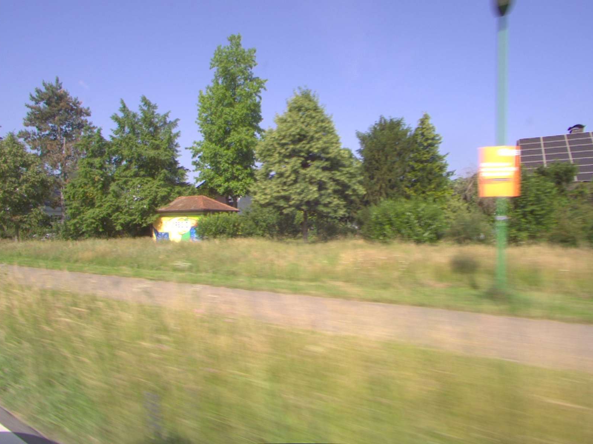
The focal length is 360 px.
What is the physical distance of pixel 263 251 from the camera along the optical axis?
1263cm

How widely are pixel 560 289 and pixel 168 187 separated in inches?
1107

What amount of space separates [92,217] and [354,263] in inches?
998

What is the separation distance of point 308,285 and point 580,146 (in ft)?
102

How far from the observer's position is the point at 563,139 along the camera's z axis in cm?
3014

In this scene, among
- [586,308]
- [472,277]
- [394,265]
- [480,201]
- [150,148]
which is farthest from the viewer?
[150,148]

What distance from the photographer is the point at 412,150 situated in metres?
25.8

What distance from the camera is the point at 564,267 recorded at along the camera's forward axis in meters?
7.37

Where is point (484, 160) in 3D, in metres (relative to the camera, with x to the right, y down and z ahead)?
(3.29, -1.05, 6.37)

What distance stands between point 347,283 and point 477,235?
8.58 m

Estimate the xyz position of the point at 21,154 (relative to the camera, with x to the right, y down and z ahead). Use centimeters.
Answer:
(-2225, -521, 2964)

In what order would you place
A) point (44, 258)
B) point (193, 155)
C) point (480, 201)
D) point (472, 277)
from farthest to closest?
1. point (193, 155)
2. point (480, 201)
3. point (44, 258)
4. point (472, 277)

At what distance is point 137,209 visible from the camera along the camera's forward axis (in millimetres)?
29030

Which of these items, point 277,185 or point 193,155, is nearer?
point 277,185

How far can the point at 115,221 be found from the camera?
34104mm

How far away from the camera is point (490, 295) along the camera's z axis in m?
6.36

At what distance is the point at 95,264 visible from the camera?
43.8 ft

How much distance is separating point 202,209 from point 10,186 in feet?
50.8

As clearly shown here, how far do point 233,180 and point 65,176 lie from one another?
768 inches

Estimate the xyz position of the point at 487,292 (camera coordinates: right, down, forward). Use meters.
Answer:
(3.41, 1.22, 6.47)

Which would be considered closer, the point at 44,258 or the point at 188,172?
the point at 44,258

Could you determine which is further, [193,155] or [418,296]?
[193,155]

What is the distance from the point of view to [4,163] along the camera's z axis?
2741cm
